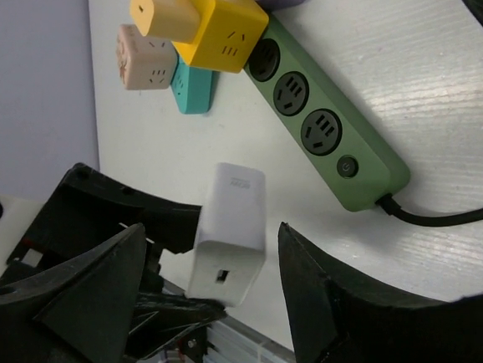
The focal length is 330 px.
### The white plug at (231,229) is the goal: which vertical direction on screen gets the green power strip there?
Down

### What sideways direction in this view does the green power strip need to be moved for it to be in line with the gripper?
Left

### Is the yellow cube adapter at a distance of at most 10 centimetres from the gripper's fingertips, in a straight line? Write 1 for yes and 0 for no.
0

